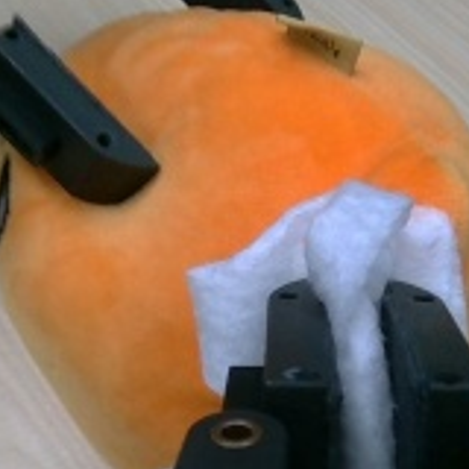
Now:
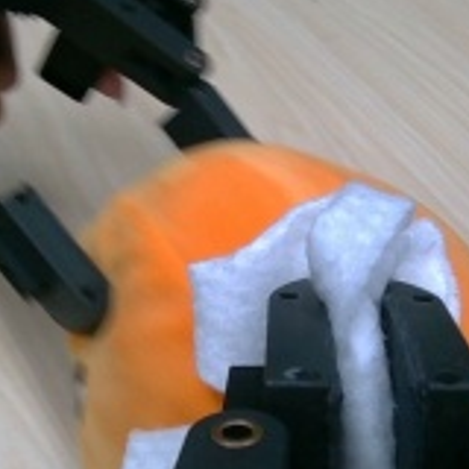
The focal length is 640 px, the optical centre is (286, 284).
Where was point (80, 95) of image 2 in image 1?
moved
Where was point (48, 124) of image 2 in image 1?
hidden
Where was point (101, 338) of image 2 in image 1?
moved
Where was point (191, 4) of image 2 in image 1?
out of view
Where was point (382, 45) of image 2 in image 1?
out of view
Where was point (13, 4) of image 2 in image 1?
moved
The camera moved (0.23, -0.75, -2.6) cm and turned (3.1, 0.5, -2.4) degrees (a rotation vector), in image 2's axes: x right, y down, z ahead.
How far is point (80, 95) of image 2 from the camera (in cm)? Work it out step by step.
Same point in image 1: it moved, so can't triangulate
Estimated depth ≈ 21.5 cm
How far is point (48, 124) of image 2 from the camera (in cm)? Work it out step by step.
Same point in image 1: hidden, so can't triangulate
Estimated depth ≈ 31.1 cm
